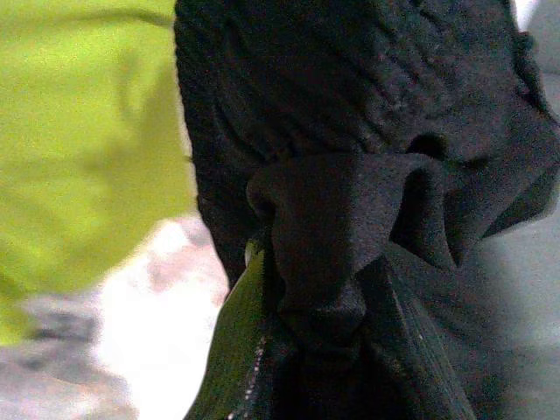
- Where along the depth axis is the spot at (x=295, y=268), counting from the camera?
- Maybe 6.4 cm.
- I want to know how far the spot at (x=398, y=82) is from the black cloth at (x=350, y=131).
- Roughly 1.2 cm.
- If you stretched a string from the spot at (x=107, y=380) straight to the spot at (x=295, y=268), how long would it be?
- Around 74.2 cm.
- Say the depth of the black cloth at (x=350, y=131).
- It's 6.0 cm away.
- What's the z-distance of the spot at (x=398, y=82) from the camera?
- About 6.1 cm.
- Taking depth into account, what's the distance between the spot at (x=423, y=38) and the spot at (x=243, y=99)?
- About 3.7 cm.
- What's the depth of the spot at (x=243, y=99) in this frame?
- The camera is 7.8 cm from the spot at (x=243, y=99).
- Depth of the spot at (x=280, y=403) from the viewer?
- Around 5.9 cm.
